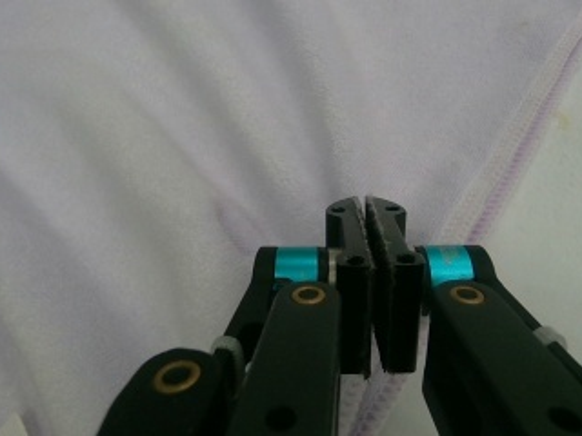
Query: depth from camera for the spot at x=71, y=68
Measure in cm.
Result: The camera is separated from the spot at x=71, y=68 by 20.3 centimeters.
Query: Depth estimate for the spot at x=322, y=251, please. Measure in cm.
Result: The camera is separated from the spot at x=322, y=251 by 8.5 centimeters.
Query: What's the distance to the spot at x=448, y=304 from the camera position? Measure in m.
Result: From the viewpoint of this photo, the spot at x=448, y=304 is 0.067 meters away.
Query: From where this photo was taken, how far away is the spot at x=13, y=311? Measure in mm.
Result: Seen from the camera, the spot at x=13, y=311 lies at a depth of 127 millimeters.
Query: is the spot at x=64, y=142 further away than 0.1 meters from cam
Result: yes
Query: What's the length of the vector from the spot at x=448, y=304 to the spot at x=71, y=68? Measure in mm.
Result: From the spot at x=448, y=304 to the spot at x=71, y=68 it is 211 millimeters.
